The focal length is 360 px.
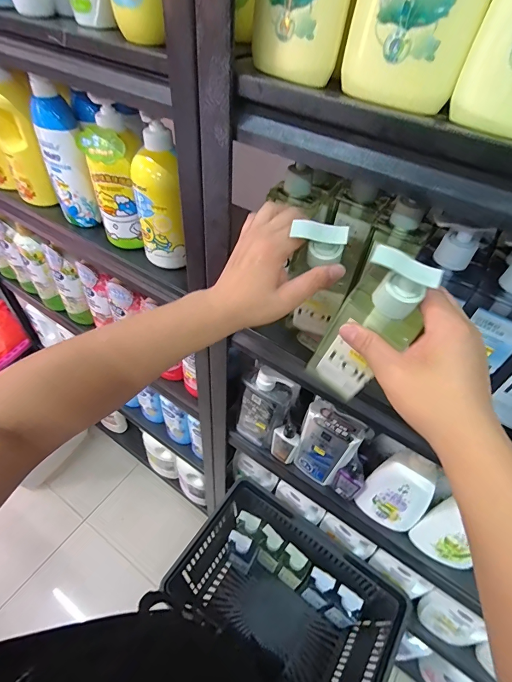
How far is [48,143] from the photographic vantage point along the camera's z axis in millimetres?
589

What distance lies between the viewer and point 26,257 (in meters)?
0.91

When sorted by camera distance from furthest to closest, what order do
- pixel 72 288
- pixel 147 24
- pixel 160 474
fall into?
1. pixel 160 474
2. pixel 72 288
3. pixel 147 24

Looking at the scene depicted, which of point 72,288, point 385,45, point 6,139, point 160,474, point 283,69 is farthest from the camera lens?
point 160,474

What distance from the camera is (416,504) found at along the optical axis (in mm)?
610

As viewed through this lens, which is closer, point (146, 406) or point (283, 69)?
point (283, 69)

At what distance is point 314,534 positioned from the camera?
90.7cm

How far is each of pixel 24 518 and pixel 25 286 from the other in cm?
93.5

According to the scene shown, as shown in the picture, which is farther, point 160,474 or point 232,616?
point 160,474

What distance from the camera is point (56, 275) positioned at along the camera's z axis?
0.88 m

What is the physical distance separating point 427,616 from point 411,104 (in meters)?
1.04

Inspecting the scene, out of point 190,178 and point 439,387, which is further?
point 190,178

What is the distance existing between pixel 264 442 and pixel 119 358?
486 millimetres

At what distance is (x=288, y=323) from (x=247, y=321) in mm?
180

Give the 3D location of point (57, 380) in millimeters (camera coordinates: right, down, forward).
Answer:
(-180, 36, 328)

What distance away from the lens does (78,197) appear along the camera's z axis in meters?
0.65

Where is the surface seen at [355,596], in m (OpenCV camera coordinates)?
(0.231, 0.591, 0.835)

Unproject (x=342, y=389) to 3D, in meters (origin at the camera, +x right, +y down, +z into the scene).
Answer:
(0.104, 0.058, 0.433)

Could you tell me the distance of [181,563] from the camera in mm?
822

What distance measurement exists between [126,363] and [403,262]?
0.26 m

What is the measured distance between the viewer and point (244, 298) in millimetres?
368

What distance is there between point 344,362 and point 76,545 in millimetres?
1574

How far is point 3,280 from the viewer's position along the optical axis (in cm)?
120.2
